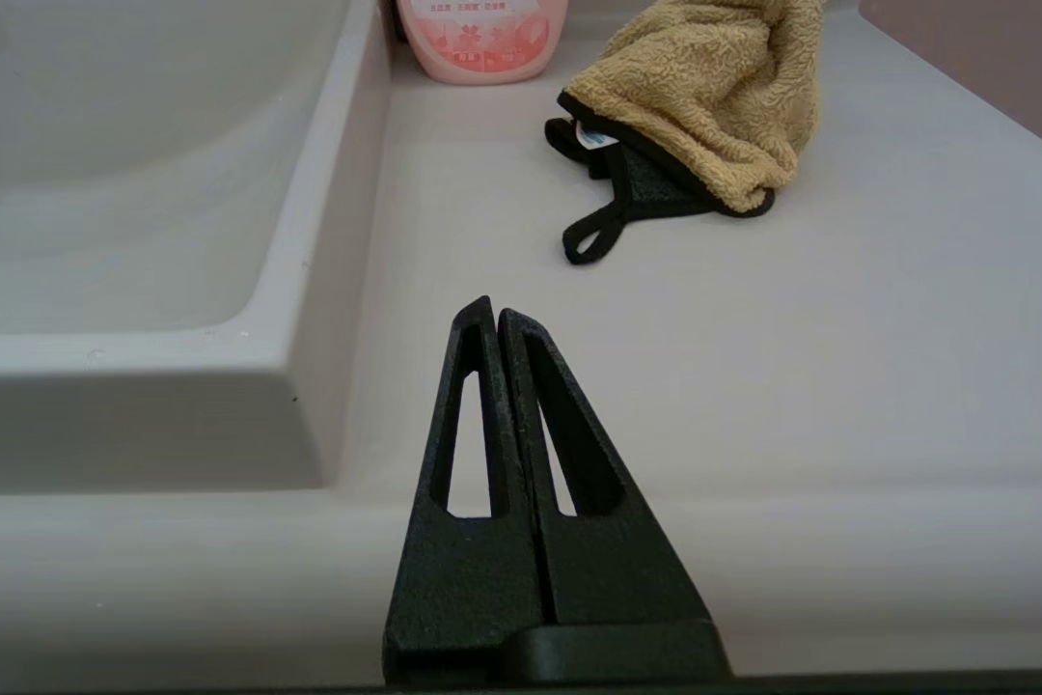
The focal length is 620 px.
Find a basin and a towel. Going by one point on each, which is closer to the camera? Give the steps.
Basin: at (138, 141), depth ≈ 40.6 cm
Towel: at (696, 90), depth ≈ 29.4 cm
Depths: 29.4 < 40.6
Closer to the camera: towel
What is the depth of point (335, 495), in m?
0.204
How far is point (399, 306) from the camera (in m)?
0.272
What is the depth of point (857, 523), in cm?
18.9
